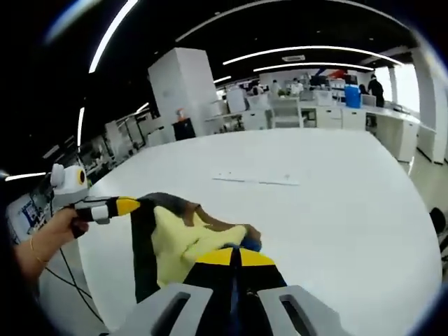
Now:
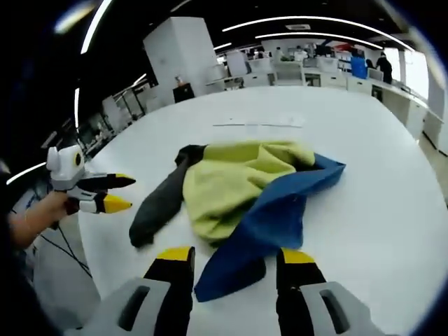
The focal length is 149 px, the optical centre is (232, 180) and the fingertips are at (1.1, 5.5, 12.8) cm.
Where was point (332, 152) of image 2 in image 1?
[327, 212]
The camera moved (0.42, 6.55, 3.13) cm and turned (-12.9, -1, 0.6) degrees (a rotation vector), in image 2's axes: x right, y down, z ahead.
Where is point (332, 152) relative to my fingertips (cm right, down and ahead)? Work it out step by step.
Same point in image 1: (327, 212)
Lens distortion: too large to triangulate
Estimated depth ≈ 25.1 cm
Right of the camera ≈ 20.3 cm
Down from the camera ≈ -5.7 cm
From the fingertips = (right, down, depth) - fingertips = (20.3, -5.7, 25.1) - (1.1, 5.5, 12.8) = (19.2, -11.2, 12.3) cm
Between the fingers? no
